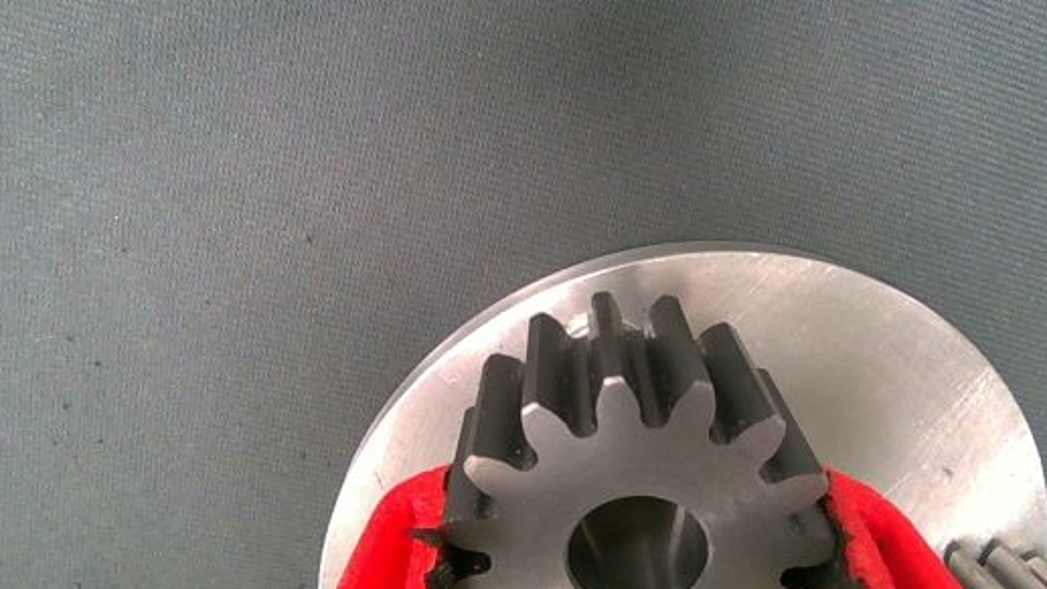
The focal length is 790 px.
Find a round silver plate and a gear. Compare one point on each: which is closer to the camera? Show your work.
Round silver plate: pixel (896, 399), depth ≈ 13.9 cm
Gear: pixel (640, 484), depth ≈ 8.0 cm
Compare the depths: 8.0 < 13.9
Closer to the camera: gear
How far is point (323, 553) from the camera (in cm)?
14.3
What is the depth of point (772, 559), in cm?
8.3
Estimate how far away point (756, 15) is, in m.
0.13
